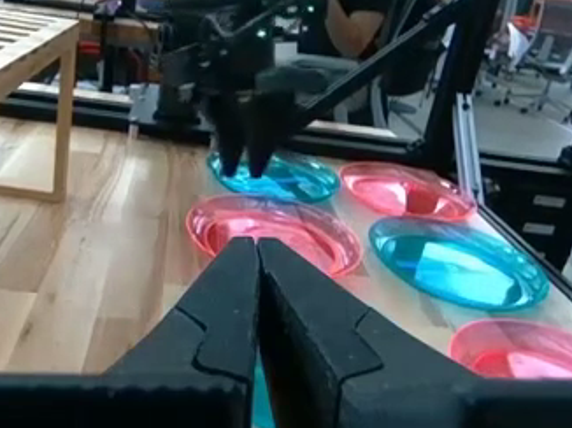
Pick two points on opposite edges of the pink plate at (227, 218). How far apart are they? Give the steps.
Physical size ≈ 16.6 cm
Edges: (187, 217), (359, 247)
Size in pixels = sqrt((359 - 187)^2 + (247 - 217)^2) = 175 px
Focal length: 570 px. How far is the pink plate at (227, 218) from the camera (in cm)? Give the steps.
Depth = focal length * physical size / size in pixels = 570 * 16.6 / 175 = 54.1 cm
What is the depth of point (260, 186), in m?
0.641
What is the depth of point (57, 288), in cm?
41.7
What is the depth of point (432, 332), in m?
0.429
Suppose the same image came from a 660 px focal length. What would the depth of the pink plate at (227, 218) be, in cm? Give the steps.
Depth = focal length * physical size / size in pixels = 660 * 16.6 / 175 = 62.6 cm
